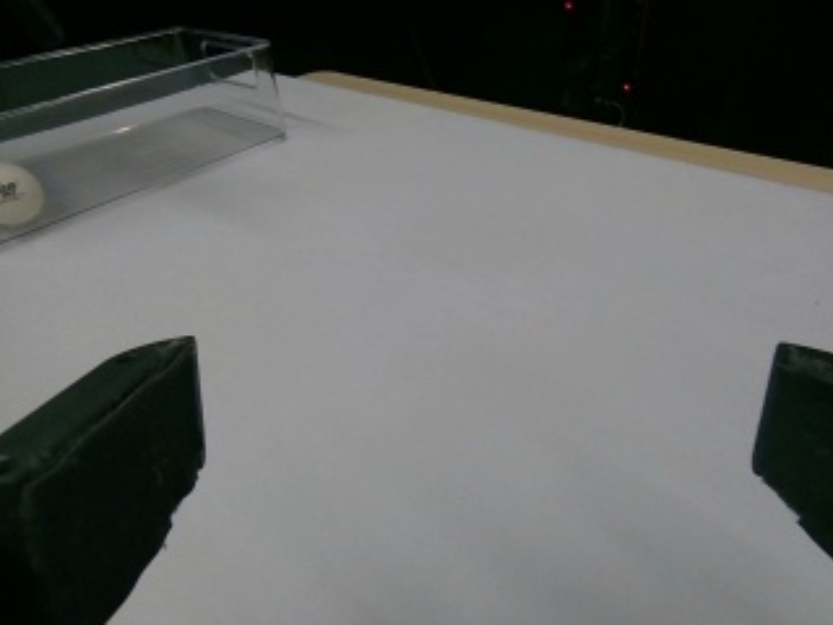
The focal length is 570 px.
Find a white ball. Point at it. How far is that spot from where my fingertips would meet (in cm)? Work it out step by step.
Where the fingertips would meet: pixel (465, 345), depth ≈ 11.2 cm
White ball: pixel (6, 194), depth ≈ 36.2 cm
Forward = object depth - fingertip depth = 36.2 - 11.2 = 25.0 cm
Right of the fingertips ≈ -27.6 cm
Down from the fingertips ≈ -8.3 cm
Distance = √(forward² + right² + down²) = √(25.0² + (-27.6)² + (-8.3)²) = 38.2 cm
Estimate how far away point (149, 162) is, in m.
0.425
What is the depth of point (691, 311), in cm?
27.4
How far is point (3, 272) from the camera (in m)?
0.346
